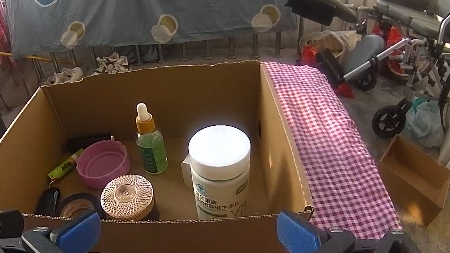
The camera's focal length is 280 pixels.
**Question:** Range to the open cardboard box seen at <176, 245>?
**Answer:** Depth: 19.3 cm.

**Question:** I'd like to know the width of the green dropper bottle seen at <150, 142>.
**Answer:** Looks like 3.0 cm.

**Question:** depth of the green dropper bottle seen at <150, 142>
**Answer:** Maybe 30.9 cm.

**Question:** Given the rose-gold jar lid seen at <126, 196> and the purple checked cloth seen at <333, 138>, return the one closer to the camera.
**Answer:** It looks like the rose-gold jar lid is nearer.

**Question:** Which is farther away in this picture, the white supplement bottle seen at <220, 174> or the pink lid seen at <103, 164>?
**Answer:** It would be the pink lid.

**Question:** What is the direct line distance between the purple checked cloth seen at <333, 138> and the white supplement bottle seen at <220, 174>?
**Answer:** Around 24.0 cm.

